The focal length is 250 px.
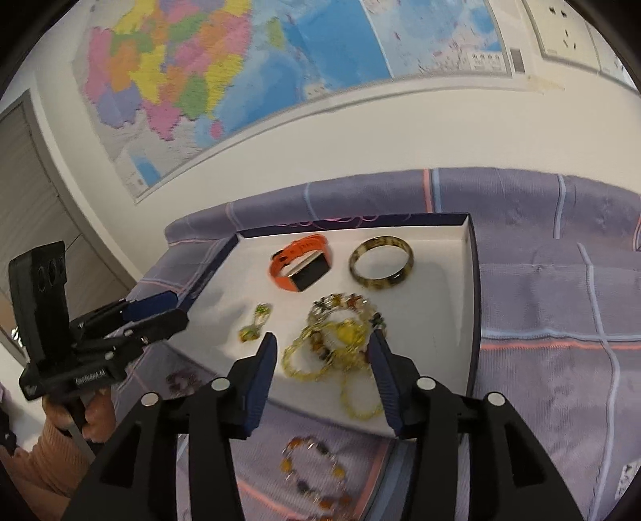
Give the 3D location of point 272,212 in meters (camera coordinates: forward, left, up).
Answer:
(0.367, 0.076, 0.101)

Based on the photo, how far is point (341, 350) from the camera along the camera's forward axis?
17.0cm

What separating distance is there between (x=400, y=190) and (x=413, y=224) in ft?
0.22

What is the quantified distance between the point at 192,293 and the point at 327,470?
24.7cm

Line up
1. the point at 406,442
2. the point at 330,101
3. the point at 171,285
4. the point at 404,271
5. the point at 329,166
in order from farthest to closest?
the point at 171,285, the point at 329,166, the point at 330,101, the point at 404,271, the point at 406,442

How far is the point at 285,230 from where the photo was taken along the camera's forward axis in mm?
294

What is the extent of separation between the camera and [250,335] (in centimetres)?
21.9

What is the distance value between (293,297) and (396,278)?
0.10 meters

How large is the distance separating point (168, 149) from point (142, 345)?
0.43m

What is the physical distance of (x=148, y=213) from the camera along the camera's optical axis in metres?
0.61

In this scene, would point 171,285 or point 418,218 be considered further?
point 171,285

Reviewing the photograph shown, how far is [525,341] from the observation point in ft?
0.40

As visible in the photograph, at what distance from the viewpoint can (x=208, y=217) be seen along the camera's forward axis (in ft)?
1.48

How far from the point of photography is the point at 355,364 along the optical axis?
161 mm

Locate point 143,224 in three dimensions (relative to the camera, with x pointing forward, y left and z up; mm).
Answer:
(684, 626, 186)

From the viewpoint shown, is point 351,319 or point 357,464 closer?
point 357,464

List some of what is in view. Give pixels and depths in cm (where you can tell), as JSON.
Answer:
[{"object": "map", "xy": [240, 72], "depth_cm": 22.8}, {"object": "amber bracelet", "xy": [317, 473]}, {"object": "purple checked bedspread", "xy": [541, 281]}]

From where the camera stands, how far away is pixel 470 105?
172mm
